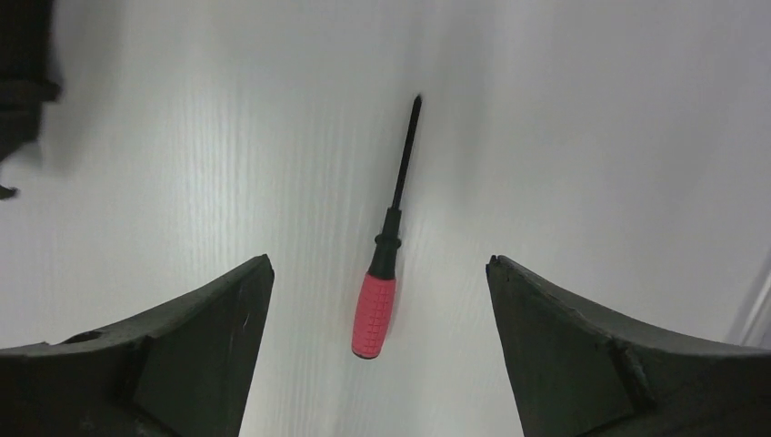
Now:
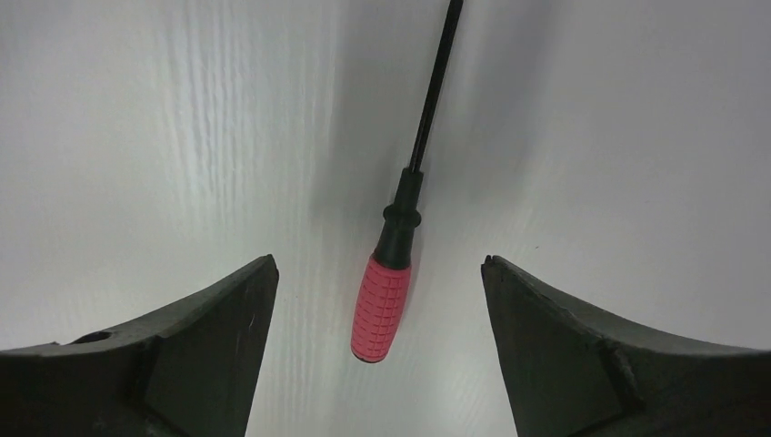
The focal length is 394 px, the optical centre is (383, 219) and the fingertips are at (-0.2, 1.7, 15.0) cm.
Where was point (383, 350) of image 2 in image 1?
[377, 347]
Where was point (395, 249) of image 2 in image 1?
[383, 264]
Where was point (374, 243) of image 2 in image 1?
[368, 263]
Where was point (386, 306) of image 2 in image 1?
[378, 308]
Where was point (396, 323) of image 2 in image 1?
[387, 323]
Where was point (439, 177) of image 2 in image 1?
[416, 218]
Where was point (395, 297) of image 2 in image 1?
[384, 301]
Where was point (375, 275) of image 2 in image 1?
[369, 284]
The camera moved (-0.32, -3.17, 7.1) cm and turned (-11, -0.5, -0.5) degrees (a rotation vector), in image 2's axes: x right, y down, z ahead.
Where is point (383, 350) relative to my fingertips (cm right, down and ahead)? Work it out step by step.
In image 1: (377, 347)
Lens distortion: small
With the camera's turn undone = (377, 347) rotated by (11, 0.5, 0.5) degrees = (380, 267)
Shift in y = 267 - 350 = -83 px
Pixels from centre = 267 - 219 = 48 px
Depth = (focal length * move down - pixels from centre * move ahead) / shift = (394 * (-3.17) - 48 * 7.1) / (-83) = (-1248.98 - 340.8) / (-83) = -1589.78 / (-83) = 19.2 cm
Right of the camera = (x - centre x) * depth / focal length = (383 - 383) * 19.2 / 394 = 0.0 cm
Down from the camera = (y - centre y) * depth / focal length = (350 - 219) * 19.2 / 394 = 6.4 cm
From the fingertips = (right, down, depth) - fingertips = (0.0, 6.4, 19.2) - (-0.2, 1.7, 15.0) = (0.2, 4.7, 4.2) cm
Between the fingers? no
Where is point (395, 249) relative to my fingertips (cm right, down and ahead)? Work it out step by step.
In image 1: (383, 264)
Lens distortion: small
With the camera's turn undone = (383, 264) rotated by (11, 0.5, 0.5) degrees = (386, 188)
Shift in y = 188 - 249 = -61 px
Pixels from centre = 188 - 219 = -31 px
Depth = (focal length * move down - pixels from centre * move ahead) / shift = (394 * (-3.17) - (-31) * 7.1) / (-61) = (-1248.98 - (-220.1)) / (-61) = -1028.88 / (-61) = 16.9 cm
Right of the camera = (x - centre x) * depth / focal length = (395 - 383) * 16.9 / 394 = 0.5 cm
Down from the camera = (y - centre y) * depth / focal length = (249 - 219) * 16.9 / 394 = 1.3 cm
From the fingertips = (right, down, depth) - fingertips = (0.5, 1.3, 16.9) - (-0.2, 1.7, 15.0) = (0.7, -0.4, 1.9) cm
Between the fingers? no
